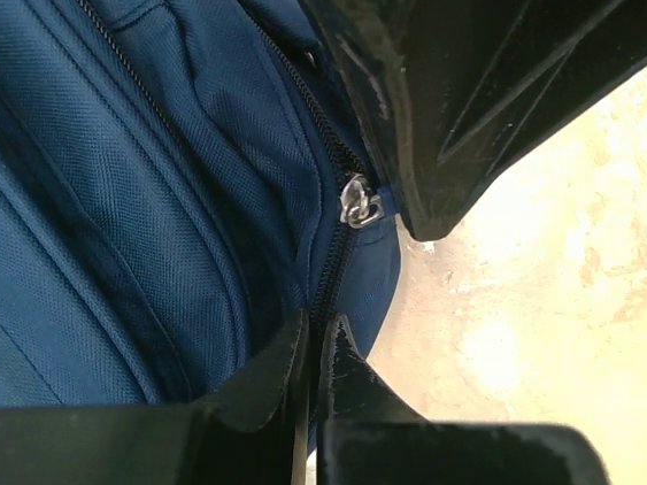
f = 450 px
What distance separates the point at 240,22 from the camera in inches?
5.2
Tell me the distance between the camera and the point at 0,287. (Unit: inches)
4.9
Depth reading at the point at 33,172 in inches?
4.9
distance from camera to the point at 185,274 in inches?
5.1
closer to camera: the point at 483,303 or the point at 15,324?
point at 15,324
